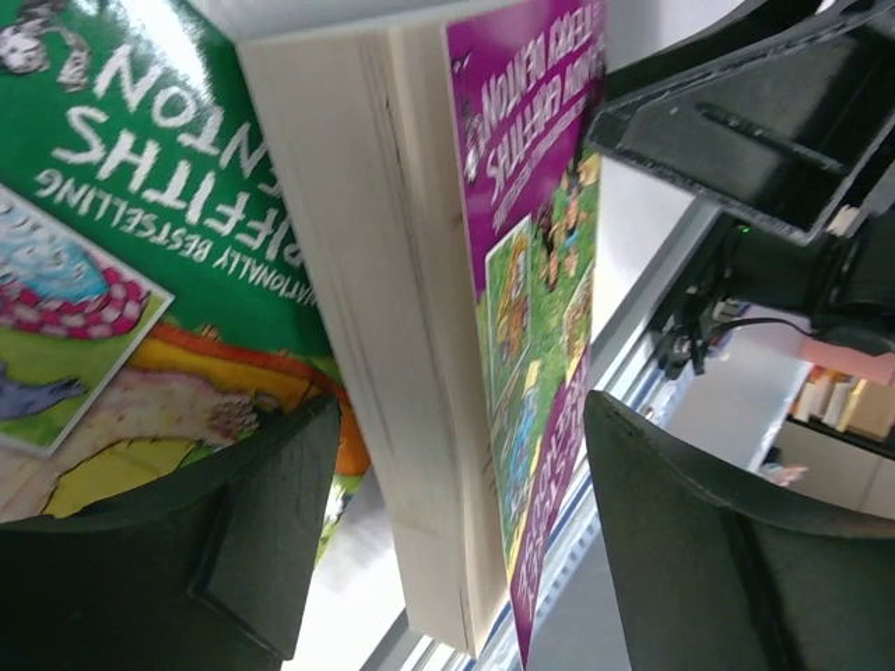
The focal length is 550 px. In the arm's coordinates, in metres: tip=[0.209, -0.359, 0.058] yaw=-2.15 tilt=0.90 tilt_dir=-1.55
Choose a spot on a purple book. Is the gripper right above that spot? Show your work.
Purple book: pixel (526, 59)
Going straight down, the gripper lands at: (458, 406)
Offset right in the image ≈ 0.012 m
Offset up in the image ≈ 0.084 m
Image right, in the arm's axes = (cos(yaw), sin(yaw)) = (cos(-2.15), sin(-2.15)) = (-0.547, -0.837)
Image up, in the arm's axes = (-sin(yaw), cos(yaw)) = (0.837, -0.547)
Move = offset right · image right + offset up · image up = 0.012 · (-0.547, -0.837) + 0.084 · (0.837, -0.547) = (0.064, -0.056) m
New position = tip + move = (0.209, -0.359) + (0.064, -0.056) = (0.273, -0.415) m
Length of the move = √(0.064² + (-0.056)²) = 0.085 m
Lined up (within 0.02 m)? 0.085 ≥ 0.02, so no
